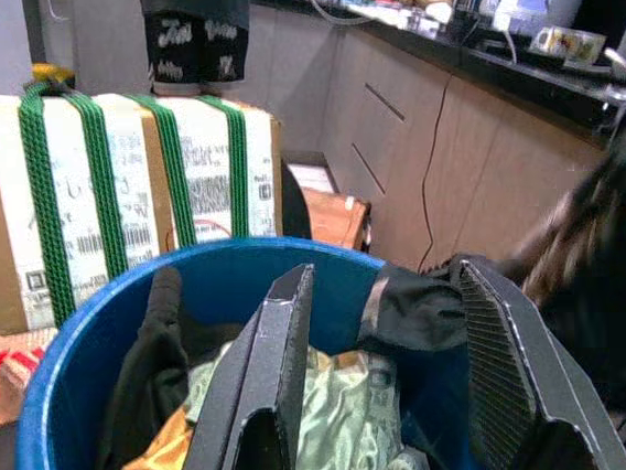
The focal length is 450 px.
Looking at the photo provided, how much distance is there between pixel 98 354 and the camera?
308 mm

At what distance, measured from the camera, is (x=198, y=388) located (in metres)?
0.318

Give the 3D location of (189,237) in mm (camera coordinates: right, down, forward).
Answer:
(-107, 2, 396)

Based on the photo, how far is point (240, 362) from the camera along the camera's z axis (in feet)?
0.260

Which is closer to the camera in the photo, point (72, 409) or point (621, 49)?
point (72, 409)

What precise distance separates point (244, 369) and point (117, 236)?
322mm

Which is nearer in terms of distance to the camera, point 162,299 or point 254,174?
point 162,299

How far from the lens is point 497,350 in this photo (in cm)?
8.4

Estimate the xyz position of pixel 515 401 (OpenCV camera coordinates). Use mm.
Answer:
(34, 28, 75)

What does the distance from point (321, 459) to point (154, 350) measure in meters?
0.134

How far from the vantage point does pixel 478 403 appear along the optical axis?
0.089 metres

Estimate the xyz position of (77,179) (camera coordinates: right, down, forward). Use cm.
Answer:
(-17.8, -4.2, 34.8)

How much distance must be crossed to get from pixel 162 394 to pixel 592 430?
0.980 feet

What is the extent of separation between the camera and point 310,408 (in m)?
0.326

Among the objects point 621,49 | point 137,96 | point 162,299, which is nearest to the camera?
point 162,299

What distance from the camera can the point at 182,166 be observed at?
38.7cm

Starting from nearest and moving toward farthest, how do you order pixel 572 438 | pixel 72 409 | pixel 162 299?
pixel 572 438, pixel 72 409, pixel 162 299

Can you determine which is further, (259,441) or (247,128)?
(247,128)

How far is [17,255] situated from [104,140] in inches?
4.08

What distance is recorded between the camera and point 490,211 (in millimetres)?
834

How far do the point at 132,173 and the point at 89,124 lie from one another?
47 millimetres

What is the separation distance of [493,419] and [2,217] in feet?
1.162

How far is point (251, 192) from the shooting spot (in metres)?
0.423
